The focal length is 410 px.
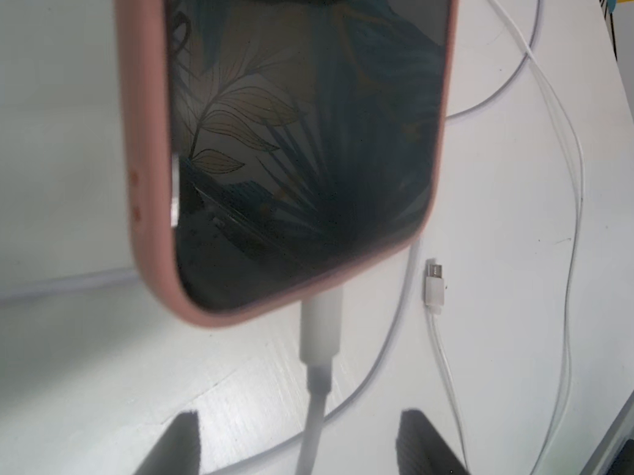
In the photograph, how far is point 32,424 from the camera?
0.456 ft

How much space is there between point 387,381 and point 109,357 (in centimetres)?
13.5

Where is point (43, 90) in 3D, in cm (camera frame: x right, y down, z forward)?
(-9.9, -5.0, 14.0)

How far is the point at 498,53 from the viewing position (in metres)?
0.284

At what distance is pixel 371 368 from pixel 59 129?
0.565 feet

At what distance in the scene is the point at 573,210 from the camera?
0.325m

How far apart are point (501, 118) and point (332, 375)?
20.0 centimetres

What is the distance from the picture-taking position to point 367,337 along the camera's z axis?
215 mm

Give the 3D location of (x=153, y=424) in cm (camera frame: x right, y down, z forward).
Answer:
(-6.2, 6.6, 16.0)

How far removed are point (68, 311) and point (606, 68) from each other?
44.5 cm

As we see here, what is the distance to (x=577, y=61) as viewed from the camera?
34.1cm

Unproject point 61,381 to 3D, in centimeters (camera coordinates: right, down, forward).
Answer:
(-8.9, 4.6, 14.4)

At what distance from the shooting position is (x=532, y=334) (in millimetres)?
289

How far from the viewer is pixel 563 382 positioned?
12.05 inches

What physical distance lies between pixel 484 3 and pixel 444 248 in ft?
0.548

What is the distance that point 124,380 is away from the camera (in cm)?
15.4

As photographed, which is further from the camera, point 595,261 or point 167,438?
point 595,261

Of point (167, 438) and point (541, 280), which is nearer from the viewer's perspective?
point (167, 438)

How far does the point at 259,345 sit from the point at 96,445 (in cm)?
6.8

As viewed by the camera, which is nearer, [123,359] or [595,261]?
[123,359]

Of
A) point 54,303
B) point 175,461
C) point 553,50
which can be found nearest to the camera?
point 175,461

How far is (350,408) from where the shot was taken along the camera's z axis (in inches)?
8.20

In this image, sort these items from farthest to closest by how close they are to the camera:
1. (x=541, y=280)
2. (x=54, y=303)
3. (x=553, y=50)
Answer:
(x=553, y=50) → (x=541, y=280) → (x=54, y=303)
